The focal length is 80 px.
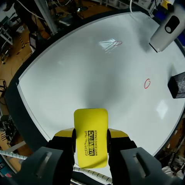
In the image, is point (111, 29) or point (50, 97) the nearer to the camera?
point (50, 97)

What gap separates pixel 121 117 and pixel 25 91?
32.0 cm

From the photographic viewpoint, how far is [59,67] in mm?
220

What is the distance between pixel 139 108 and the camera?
20.4 centimetres

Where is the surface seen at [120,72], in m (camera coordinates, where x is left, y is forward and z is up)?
(-0.080, 0.216, 0.055)

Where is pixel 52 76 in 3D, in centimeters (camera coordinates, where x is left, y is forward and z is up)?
(11.8, 21.7, 4.8)

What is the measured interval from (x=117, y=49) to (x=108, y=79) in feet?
0.35

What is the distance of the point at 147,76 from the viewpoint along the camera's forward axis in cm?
21.5

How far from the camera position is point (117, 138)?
0.07 m

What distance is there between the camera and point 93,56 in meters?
0.22

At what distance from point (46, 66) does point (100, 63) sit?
0.565ft

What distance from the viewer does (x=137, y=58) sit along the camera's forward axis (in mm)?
223

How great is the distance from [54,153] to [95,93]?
0.17 m

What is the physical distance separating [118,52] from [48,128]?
0.32 meters

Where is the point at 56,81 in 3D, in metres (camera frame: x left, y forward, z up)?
(0.104, 0.215, 0.033)

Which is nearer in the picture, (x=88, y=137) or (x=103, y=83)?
(x=88, y=137)

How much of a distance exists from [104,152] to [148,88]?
221mm

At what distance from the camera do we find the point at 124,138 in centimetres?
7.2

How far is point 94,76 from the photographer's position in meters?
0.22

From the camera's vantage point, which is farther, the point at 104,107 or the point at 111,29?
the point at 111,29

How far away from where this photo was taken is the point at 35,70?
0.726ft
